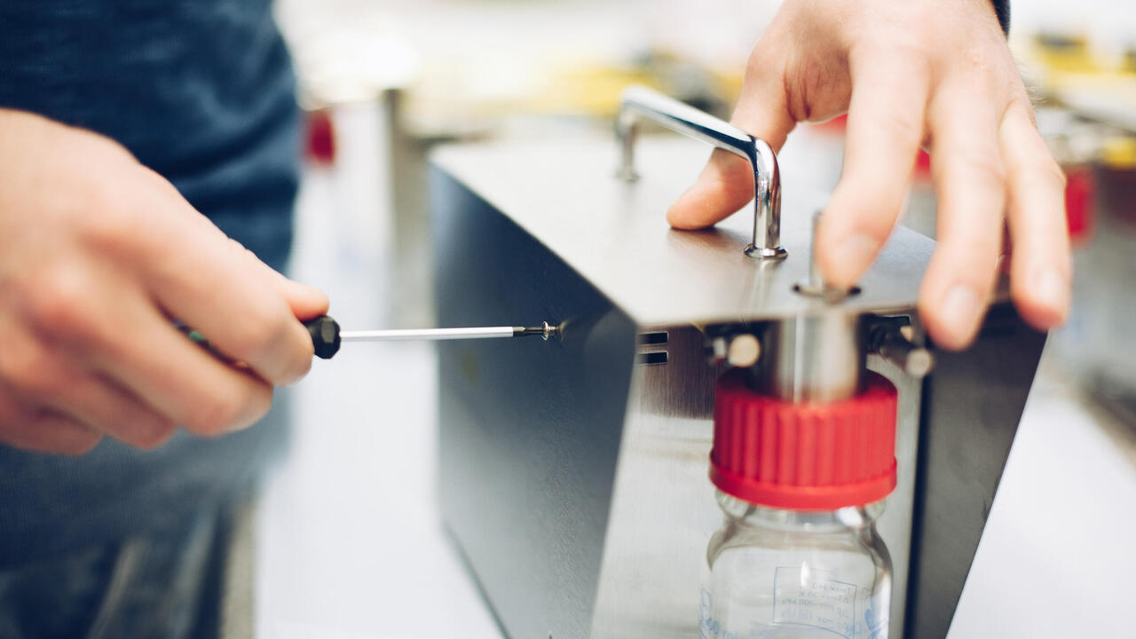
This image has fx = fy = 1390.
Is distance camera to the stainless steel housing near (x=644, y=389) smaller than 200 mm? No
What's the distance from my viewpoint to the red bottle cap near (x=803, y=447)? Close to 40 cm.
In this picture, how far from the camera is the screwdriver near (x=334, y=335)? I'd say 44 cm.
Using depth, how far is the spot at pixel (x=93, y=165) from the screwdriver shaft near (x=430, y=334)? My estimate is 12 cm.
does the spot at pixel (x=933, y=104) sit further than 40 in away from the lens No
